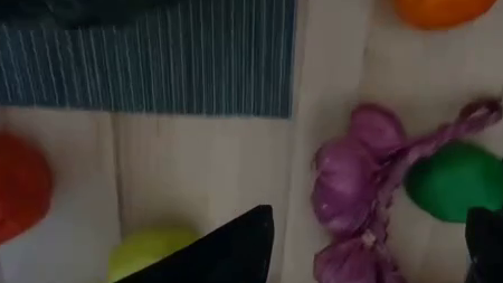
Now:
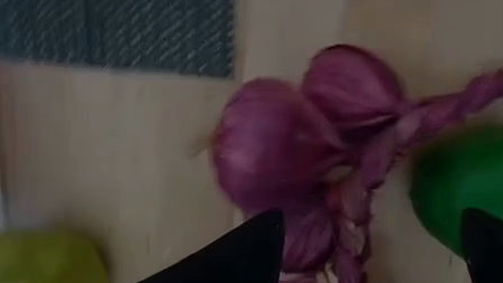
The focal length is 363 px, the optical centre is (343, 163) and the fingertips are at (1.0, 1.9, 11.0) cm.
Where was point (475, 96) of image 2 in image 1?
[444, 137]
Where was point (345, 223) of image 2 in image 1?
[380, 208]
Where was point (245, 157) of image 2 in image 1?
[346, 186]
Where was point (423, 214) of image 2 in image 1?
[414, 195]
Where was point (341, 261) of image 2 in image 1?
[377, 227]
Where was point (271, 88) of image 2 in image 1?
[349, 147]
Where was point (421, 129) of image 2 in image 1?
[419, 157]
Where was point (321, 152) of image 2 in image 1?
[373, 176]
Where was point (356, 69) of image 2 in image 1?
[380, 123]
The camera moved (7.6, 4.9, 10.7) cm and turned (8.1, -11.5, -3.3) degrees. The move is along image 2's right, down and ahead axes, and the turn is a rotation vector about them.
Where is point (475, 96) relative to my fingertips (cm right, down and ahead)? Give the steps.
In image 1: (444, 137)
Lens distortion: small
With the camera's turn undone = (444, 137) rotated by (-8.1, 11.5, 3.3) degrees = (529, 197)
Disparity in y = 197 - 96 = 101 px
Pixels from centre = 197 - 163 = 34 px
Depth = (focal length × move down - pixels from centre × move ahead) / disparity = (363 × 4.9 - 34 × 10.7) / 101 = (1778.7 - 363.8) / 101 = 1414.9 / 101 = 14.0 cm
Right of the camera = (x - centre x) × depth / focal length = (475 - 343) × 14.0 / 363 = 5.1 cm
Down from the camera = (y - centre y) × depth / focal length = (96 - 163) × 14.0 / 363 = -2.6 cm
From the fingertips = (right, down, depth) - fingertips = (5.1, -2.6, 14.0) - (1.0, 1.9, 11.0) = (4.1, -4.5, 3.0) cm
Would closing now pinch that exact spot? no
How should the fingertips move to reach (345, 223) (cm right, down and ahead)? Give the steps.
In image 1: (380, 208)
Lens distortion: small
With the camera's turn undone = (380, 208) rotated by (-8.1, 11.5, 3.3) degrees = (454, 269)
Disparity in x = 454 - 345 = 109 px
Pixels from centre = 454 - 343 = 111 px
Depth = (focal length × move right - pixels from centre × move ahead) / disparity = (363 × 7.6 - 111 × 10.7) / 109 = (2758.8 - 1187.7) / 109 = 1571.1 / 109 = 14.4 cm
Right of the camera = (x - centre x) × depth / focal length = (345 - 343) × 14.4 / 363 = 0.1 cm
Down from the camera = (y - centre y) × depth / focal length = (223 - 163) × 14.4 / 363 = 2.4 cm
From the fingertips = (right, down, depth) - fingertips = (0.1, 2.4, 14.4) - (1.0, 1.9, 11.0) = (-0.9, 0.5, 3.4) cm
Would closing now pinch that exact spot? no
